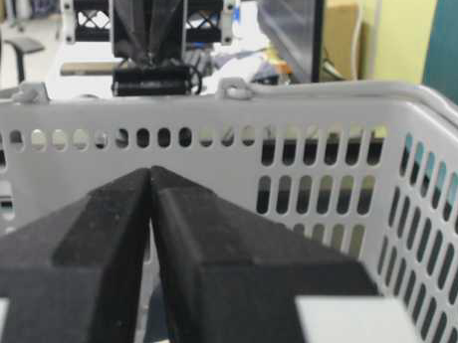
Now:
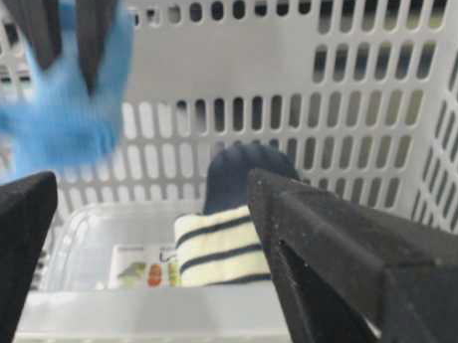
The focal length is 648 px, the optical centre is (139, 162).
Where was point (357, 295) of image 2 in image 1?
on the gripper
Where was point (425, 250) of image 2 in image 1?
on the gripper
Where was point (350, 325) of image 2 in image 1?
on the gripper
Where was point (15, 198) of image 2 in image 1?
on the gripper
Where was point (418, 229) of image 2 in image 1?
on the gripper
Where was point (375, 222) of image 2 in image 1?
on the gripper
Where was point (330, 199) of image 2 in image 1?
on the gripper
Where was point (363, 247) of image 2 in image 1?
on the gripper
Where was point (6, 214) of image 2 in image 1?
on the gripper
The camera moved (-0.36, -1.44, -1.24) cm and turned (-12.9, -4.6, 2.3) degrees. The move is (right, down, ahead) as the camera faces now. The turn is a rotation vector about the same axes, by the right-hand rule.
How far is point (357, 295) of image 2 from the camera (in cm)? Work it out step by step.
Match in image 1: it moves with the camera, so can't triangulate
Depth by eye ≈ 9.1 cm
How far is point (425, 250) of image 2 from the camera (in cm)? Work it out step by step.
Match in image 1: it moves with the camera, so can't triangulate
Depth by eye ≈ 9.1 cm
